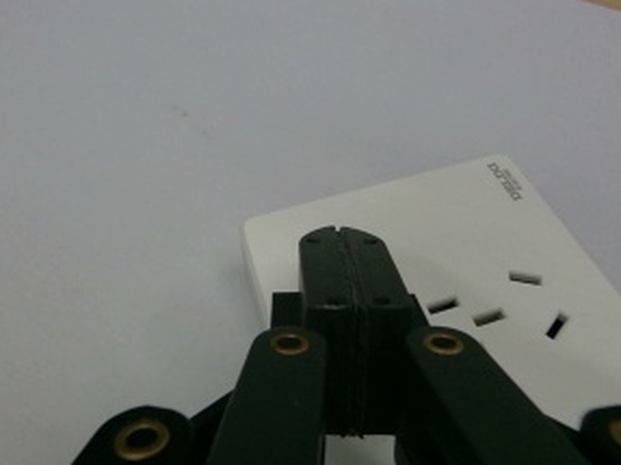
Can you see whether the spot at (509, 167) or the spot at (148, 100) is farther from the camera? the spot at (148, 100)
Can you see whether the spot at (567, 44) or the spot at (128, 334) is farther from the camera? the spot at (567, 44)
Can you see whether the spot at (418, 459) or the spot at (185, 210) is farther from the camera? the spot at (185, 210)
Find the distance between the spot at (1, 68) and the camera. Measure in millimeters. 218 mm
